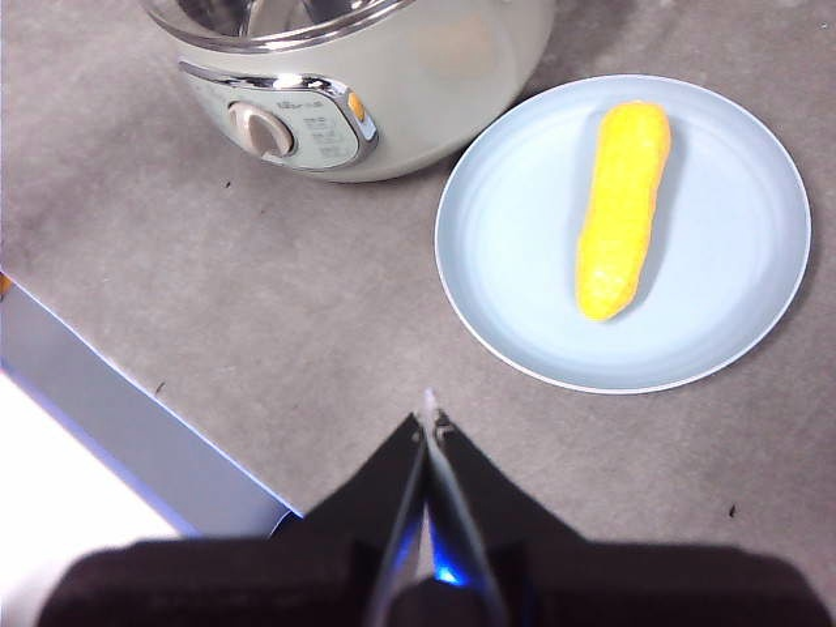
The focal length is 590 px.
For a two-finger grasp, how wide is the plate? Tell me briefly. Somewhere near 0.199 metres.
